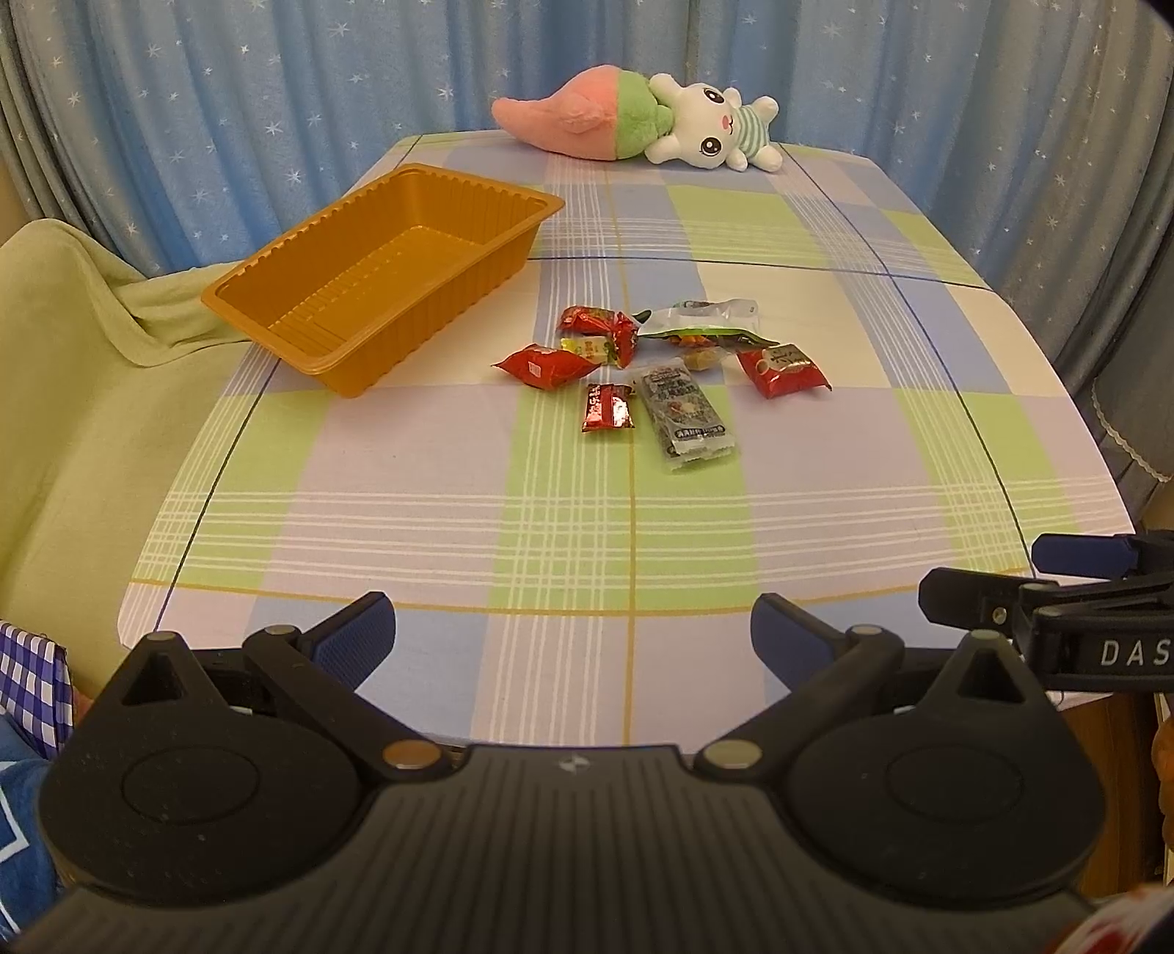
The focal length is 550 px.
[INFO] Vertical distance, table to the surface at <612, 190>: 0 cm
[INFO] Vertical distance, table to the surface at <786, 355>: 3 cm
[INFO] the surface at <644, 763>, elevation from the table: 21 cm
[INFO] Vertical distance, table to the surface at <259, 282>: 5 cm
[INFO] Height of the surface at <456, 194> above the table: 5 cm
